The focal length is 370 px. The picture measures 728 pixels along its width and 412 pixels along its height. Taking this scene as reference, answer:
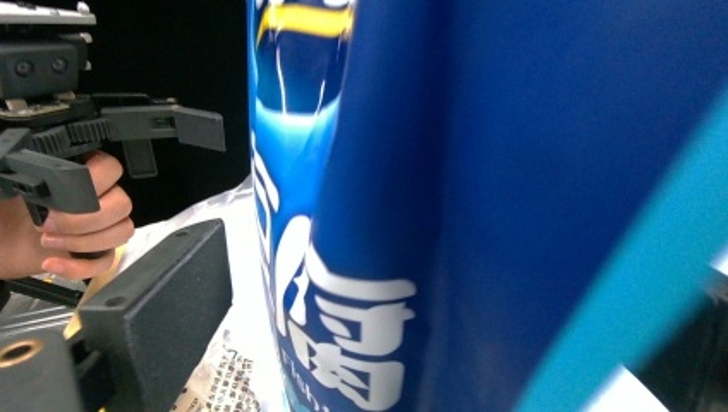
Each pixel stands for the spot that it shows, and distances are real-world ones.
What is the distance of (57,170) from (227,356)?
4.91 inches

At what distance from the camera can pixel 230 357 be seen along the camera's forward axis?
0.685 feet

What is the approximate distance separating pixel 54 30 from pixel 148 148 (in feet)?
0.27

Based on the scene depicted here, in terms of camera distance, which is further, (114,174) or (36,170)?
(114,174)

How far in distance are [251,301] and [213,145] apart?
108 mm

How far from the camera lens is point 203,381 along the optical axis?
0.644 feet

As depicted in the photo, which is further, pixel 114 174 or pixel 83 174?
pixel 114 174

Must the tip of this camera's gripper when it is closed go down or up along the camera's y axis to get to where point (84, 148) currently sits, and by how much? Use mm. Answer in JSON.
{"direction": "up", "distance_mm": 42}

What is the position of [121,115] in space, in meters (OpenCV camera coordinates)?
(-0.154, -0.057, 0.236)

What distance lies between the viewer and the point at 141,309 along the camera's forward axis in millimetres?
60

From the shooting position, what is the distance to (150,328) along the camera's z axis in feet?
0.20

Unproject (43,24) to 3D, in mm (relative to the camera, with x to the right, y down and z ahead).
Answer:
(-185, -105, 215)

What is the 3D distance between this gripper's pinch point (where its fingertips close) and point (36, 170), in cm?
16.1

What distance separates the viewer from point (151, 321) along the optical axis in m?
0.06

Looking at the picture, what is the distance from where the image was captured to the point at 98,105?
242 mm

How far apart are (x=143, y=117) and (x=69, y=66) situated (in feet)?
0.17

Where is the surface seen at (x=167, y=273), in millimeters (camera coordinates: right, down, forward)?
(-36, 12, 68)

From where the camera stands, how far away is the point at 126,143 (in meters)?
0.25

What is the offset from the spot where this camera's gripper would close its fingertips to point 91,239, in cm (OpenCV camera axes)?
(-18.5, 1.5, 12.9)

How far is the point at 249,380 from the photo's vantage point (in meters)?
0.20

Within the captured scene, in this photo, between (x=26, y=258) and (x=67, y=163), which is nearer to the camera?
(x=67, y=163)

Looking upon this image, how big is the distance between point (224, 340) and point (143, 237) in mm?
151

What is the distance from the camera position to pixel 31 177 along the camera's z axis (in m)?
0.17
